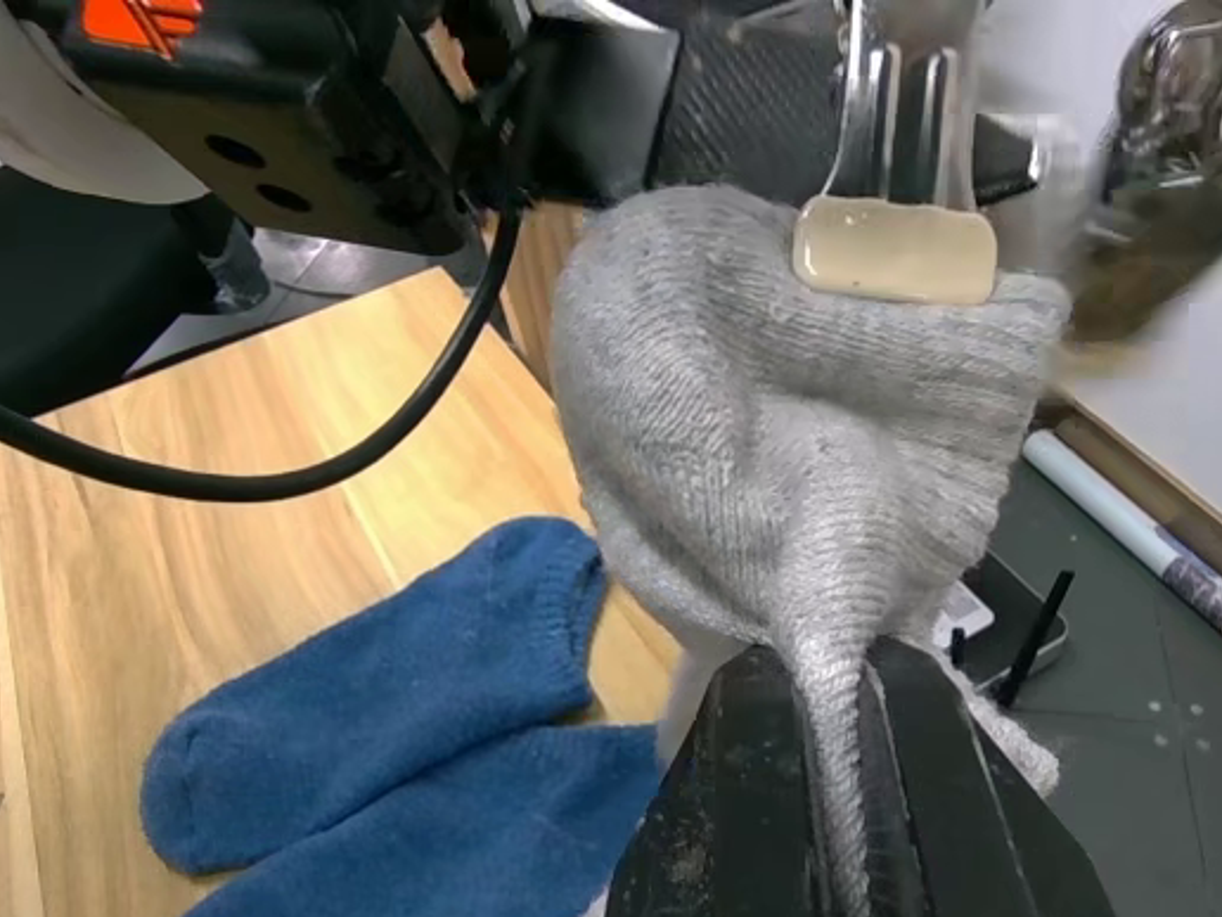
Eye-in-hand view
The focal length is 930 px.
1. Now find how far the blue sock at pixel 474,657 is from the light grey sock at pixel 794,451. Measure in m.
Estimated: 0.249 m.
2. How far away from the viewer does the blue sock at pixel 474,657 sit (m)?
Close to 0.327 m.
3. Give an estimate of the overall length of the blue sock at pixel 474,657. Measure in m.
I make the blue sock at pixel 474,657 about 0.167 m.
